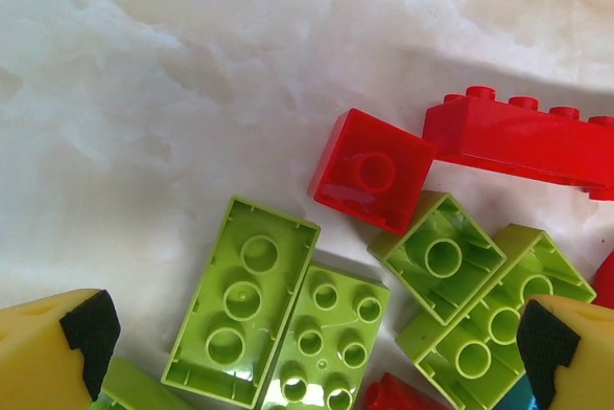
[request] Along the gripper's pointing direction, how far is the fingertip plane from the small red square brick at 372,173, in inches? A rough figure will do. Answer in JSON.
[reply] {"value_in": 2}
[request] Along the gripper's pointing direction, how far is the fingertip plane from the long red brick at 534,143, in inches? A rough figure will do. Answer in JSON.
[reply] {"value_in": 2}
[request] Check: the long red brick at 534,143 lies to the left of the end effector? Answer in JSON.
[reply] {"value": false}
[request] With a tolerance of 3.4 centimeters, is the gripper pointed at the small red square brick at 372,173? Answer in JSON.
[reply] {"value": true}
